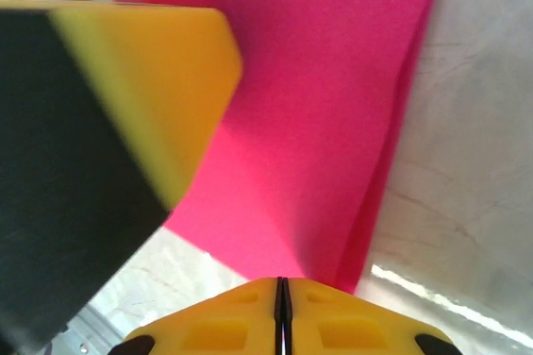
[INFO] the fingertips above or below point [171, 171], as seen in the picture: Below.
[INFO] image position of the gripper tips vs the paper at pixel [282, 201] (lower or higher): Lower.
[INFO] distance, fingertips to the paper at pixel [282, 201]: 25 mm.
